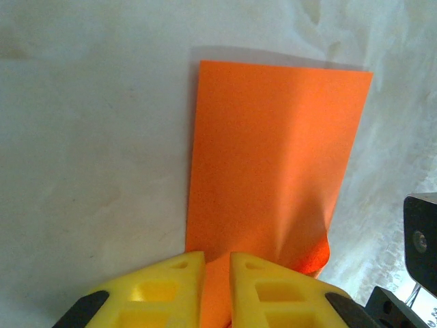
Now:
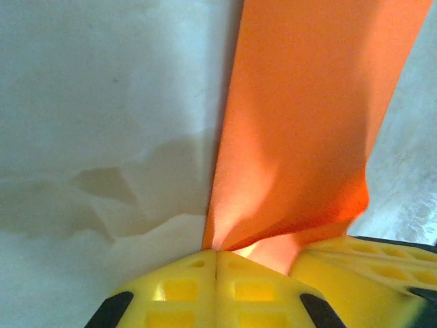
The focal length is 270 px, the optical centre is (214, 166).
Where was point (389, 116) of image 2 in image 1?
[346, 180]
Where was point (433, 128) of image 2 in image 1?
[393, 170]
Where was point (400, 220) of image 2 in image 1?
[375, 247]
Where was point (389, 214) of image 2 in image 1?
[363, 247]
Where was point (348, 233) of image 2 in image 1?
[323, 276]
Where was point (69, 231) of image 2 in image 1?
out of view
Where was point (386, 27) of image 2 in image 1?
[329, 124]
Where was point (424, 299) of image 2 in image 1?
out of view
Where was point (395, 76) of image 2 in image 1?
[345, 152]
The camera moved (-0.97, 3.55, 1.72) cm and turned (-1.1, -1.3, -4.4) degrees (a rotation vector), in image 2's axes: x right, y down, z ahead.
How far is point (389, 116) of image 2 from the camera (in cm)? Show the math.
Match in image 1: (346, 180)
Lens distortion: small
Without the rotation = (346, 180) rotated by (1.1, 1.3, 4.4) degrees = (352, 185)
Disparity in y = 185 - 116 = 69 px
Pixels from centre = 185 - 166 = 19 px
Depth = (focal length * move down - pixels from centre * move ahead) / disparity = (270 * 3.55 - 19 * 1.72) / 69 = (958.5 - 32.68) / 69 = 925.82 / 69 = 13.4 cm
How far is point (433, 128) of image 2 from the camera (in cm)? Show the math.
Match in image 1: (393, 170)
Lens distortion: too large to triangulate
Depth by eye ≈ 17.9 cm
